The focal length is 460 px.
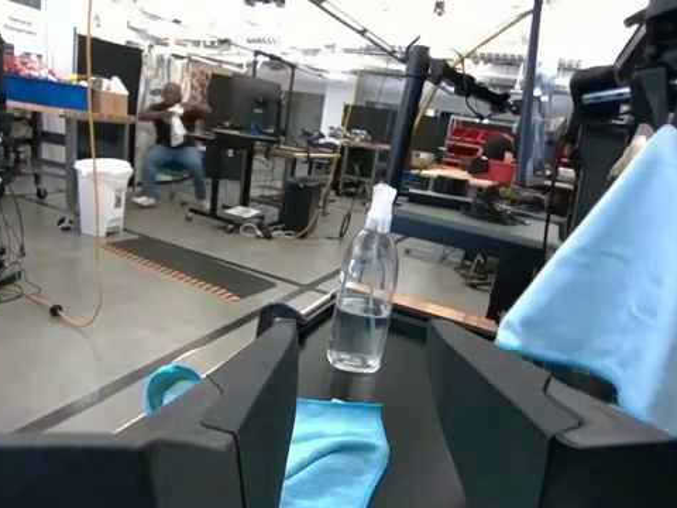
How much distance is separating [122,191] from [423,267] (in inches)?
107.38

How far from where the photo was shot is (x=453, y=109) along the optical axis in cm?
535.9

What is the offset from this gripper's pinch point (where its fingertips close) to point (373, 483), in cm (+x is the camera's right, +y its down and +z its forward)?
(2.5, 19.1, 30.8)

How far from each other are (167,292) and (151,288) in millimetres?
111

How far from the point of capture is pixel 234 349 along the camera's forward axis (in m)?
2.337

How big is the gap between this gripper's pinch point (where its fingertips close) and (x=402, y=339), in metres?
0.647

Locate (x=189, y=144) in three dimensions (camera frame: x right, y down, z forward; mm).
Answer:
(-1562, -1142, 4729)

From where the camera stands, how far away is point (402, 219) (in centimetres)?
112.9

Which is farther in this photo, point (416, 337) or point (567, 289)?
point (416, 337)

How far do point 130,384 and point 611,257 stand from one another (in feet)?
6.415

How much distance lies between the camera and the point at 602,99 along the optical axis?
493 mm

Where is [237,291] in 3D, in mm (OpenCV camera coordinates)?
(-691, 255, 3092)

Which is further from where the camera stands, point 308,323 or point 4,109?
point 4,109

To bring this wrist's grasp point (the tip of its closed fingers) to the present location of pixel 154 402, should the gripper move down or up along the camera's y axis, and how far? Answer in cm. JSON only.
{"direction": "down", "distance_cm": 12.1}

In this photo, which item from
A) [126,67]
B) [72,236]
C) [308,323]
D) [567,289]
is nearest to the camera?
[567,289]

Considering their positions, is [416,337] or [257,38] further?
[257,38]

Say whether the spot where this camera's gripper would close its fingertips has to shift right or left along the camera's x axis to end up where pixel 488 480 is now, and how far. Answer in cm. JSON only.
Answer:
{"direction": "right", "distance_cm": 1.9}

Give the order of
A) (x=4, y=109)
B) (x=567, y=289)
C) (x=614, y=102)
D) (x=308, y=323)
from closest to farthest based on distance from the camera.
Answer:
(x=567, y=289) → (x=614, y=102) → (x=308, y=323) → (x=4, y=109)

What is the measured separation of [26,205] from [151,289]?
2.315 m

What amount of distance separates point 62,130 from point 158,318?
271.2 centimetres

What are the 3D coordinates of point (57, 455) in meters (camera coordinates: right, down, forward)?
(-0.022, 0.016, 0.034)

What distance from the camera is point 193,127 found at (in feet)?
15.319

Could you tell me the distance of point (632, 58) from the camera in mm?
461

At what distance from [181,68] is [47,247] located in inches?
115.70

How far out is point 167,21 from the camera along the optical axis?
17.479 feet

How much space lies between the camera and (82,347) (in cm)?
210.6

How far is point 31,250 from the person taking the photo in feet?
10.506
